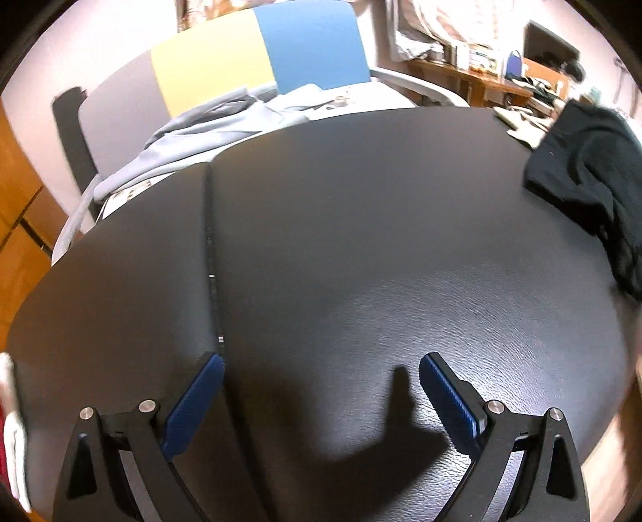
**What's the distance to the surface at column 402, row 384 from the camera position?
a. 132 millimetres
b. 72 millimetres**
a

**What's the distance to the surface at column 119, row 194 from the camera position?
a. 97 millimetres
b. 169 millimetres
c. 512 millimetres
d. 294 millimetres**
c

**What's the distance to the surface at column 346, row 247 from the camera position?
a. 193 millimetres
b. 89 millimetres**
a

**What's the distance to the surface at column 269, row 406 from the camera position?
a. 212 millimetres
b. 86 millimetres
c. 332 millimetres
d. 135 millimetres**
d

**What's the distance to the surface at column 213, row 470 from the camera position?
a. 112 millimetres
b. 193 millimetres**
a

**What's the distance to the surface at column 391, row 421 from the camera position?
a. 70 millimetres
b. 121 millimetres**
b

